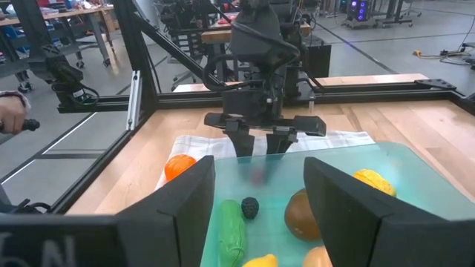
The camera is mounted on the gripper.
How far forward, along the gripper's axis, is the small dark berry from the tips of the jaws?
158 mm

Homework: in the wrist camera image, how far above or below the gripper axis is the small dark berry?
138 mm down

